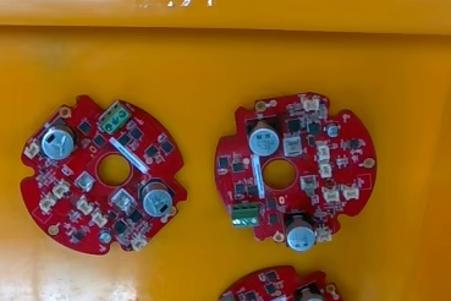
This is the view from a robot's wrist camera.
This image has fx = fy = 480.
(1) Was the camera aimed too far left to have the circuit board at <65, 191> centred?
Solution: no
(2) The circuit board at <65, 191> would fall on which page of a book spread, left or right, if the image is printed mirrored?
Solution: right
